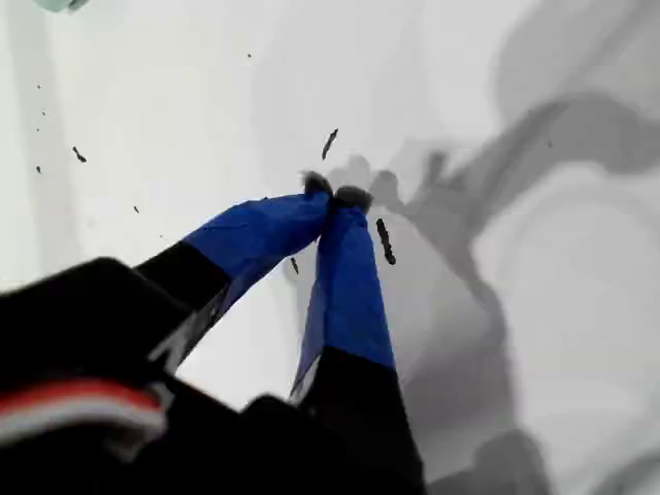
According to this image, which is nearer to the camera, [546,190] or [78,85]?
[546,190]

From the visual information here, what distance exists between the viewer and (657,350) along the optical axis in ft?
0.538

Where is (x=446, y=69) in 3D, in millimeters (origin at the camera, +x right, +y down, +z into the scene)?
(42, -64, 181)

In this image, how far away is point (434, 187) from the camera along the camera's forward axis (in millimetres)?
188

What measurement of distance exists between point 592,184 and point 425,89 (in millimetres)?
65

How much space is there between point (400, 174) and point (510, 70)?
0.051m

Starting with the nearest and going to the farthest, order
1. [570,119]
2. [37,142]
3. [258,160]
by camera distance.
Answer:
[570,119]
[258,160]
[37,142]

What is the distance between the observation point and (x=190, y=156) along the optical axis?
0.237 m

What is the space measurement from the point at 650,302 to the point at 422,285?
7.4cm

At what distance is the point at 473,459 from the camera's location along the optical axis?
19.6 centimetres

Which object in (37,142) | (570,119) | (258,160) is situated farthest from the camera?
(37,142)

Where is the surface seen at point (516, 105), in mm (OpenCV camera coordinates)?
(64, -48, 172)

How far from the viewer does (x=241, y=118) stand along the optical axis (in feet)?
0.726

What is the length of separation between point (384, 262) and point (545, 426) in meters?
0.082

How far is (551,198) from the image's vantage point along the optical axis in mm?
171

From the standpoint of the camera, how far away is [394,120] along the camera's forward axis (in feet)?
0.629

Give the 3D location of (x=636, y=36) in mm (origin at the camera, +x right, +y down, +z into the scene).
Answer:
(94, -64, 155)

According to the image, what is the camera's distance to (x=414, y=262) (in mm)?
196

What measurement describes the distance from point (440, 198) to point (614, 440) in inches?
3.99

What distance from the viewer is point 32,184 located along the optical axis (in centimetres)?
28.7

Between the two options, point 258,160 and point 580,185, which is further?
point 258,160

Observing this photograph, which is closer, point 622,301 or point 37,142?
point 622,301

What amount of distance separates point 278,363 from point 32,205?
175 mm
